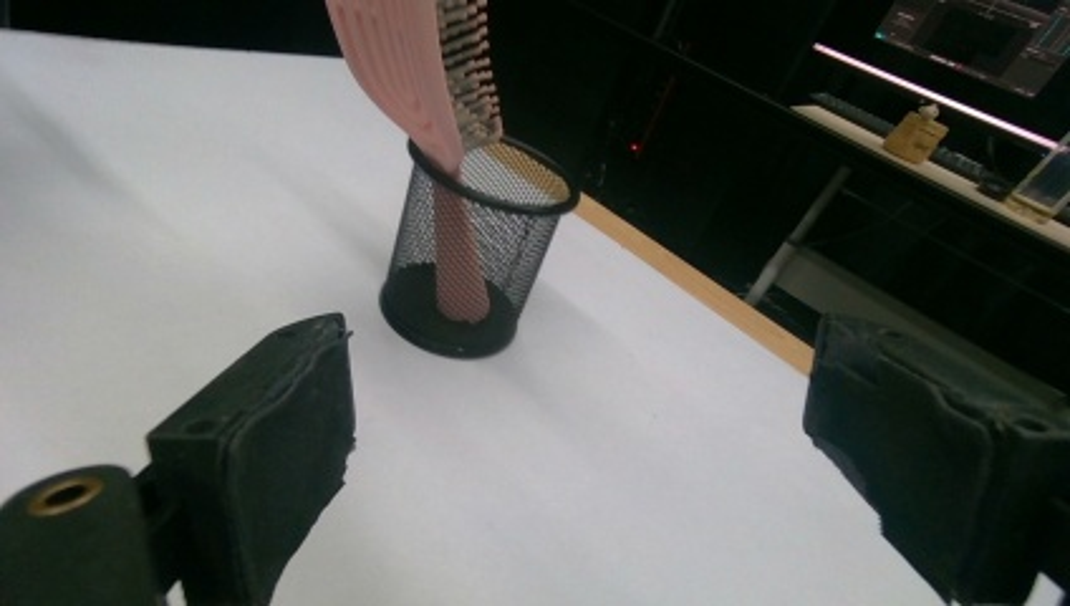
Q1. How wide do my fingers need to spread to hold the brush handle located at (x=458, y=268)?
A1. Something like 2.1cm.

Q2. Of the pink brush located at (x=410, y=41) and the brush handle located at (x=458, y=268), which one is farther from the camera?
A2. The brush handle, I'd say.

